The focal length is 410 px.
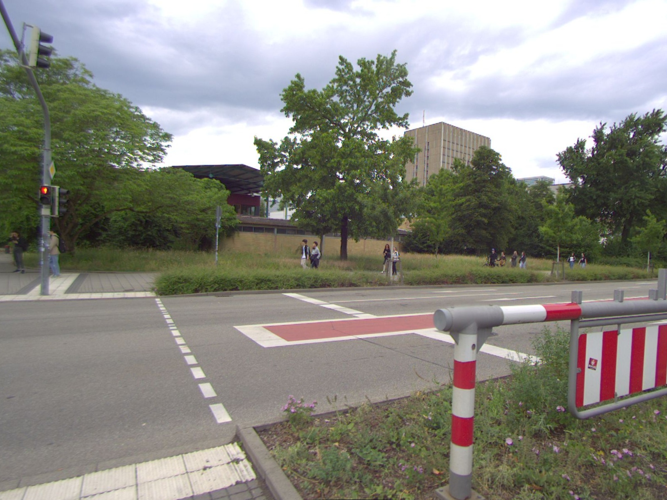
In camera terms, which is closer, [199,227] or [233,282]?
[233,282]

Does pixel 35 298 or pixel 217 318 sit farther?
pixel 35 298

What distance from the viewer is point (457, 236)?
41.2 metres

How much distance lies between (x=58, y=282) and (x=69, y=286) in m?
1.21

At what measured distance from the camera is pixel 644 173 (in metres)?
50.0

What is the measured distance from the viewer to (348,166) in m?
24.5

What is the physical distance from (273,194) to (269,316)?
24.3m

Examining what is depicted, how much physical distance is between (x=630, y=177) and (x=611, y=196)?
2.90 m

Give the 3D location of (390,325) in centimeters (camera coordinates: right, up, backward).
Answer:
(121, -153, -854)

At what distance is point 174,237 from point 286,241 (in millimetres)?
12537

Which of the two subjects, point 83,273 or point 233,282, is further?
point 83,273

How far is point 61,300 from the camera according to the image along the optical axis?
1206 cm

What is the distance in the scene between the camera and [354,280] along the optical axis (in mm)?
17434

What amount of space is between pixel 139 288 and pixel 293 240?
24.1 m

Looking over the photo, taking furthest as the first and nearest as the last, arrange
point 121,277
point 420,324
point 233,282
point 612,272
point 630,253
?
point 630,253
point 612,272
point 121,277
point 233,282
point 420,324

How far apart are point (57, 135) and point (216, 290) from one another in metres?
11.0

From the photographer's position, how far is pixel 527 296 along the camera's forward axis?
14.6 metres

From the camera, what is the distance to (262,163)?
2754 cm

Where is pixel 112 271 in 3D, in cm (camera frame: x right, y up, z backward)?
(-948, -91, -1832)

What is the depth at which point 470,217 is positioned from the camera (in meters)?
37.7

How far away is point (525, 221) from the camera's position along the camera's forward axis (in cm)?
5079

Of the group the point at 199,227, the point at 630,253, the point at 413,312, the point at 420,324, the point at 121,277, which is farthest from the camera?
the point at 630,253

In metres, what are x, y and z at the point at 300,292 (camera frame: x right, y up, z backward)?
(-1.14, -1.46, -14.62)
